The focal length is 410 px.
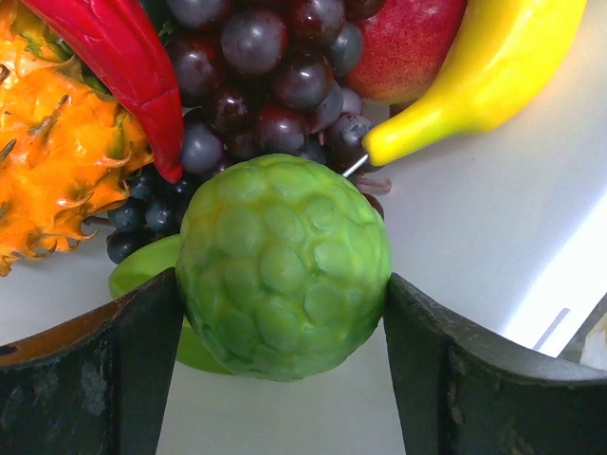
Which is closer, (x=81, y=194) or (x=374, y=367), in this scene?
(x=81, y=194)

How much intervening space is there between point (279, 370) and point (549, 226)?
0.300 ft

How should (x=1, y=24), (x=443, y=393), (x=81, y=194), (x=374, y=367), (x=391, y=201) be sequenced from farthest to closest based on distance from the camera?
(x=391, y=201) → (x=374, y=367) → (x=81, y=194) → (x=1, y=24) → (x=443, y=393)

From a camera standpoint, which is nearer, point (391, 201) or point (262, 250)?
point (262, 250)

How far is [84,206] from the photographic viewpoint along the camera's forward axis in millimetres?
146

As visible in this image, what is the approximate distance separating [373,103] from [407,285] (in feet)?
0.299

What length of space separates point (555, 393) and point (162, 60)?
4.65 inches

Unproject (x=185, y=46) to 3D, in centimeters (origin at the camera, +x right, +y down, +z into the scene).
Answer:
(-3.7, -5.6, 12.6)

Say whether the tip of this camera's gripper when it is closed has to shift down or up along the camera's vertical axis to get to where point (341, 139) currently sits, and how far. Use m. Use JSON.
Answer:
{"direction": "up", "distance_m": 0.051}

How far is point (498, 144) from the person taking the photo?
5.98 inches

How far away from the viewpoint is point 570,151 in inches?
4.96

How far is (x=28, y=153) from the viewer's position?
11.9cm

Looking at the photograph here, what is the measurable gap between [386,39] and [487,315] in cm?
10.5

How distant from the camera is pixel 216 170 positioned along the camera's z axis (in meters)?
0.165

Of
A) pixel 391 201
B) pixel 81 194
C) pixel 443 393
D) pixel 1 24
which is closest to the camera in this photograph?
pixel 443 393

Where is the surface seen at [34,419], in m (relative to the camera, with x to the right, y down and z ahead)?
(-0.043, 0.031, 0.064)

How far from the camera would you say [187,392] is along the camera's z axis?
0.173 meters

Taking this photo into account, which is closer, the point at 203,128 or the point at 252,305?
the point at 252,305

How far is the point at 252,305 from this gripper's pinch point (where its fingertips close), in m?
0.038

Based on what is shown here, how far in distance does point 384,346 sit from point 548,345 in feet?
0.189

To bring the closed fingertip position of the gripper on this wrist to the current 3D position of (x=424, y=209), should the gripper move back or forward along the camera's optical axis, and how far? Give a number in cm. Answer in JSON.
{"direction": "forward", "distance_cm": 2.6}

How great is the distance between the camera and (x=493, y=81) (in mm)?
135

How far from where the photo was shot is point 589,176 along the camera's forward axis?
118 mm

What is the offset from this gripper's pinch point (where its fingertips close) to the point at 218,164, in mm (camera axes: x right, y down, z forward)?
(-27, -43, 14)

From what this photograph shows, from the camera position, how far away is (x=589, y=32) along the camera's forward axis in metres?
0.134

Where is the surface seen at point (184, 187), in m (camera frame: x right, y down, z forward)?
(-0.053, -0.018, 0.183)

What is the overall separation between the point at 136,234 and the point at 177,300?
7.6 centimetres
